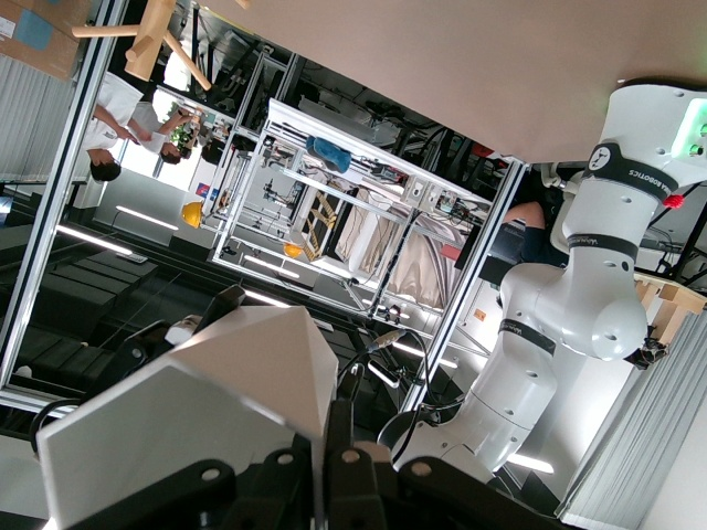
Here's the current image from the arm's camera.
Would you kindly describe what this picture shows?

It shows an upside-down view of an indoor workspace, with a robot arm on the right, gripper hardware at the bottom, and metal frames and people in the background.

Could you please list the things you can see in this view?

I can see a robot arm, black gripper parts, metal framing, ceiling lights, a cardboard box, a plain tan surface and some people in the background.

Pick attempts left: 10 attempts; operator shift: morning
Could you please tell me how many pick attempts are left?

10 attempts

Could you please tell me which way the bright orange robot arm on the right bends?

The robot arm on the right is actually white with dark bands, rather than bright orange.

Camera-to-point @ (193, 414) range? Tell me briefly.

Roughly 16 centimetres from the viewpoint.

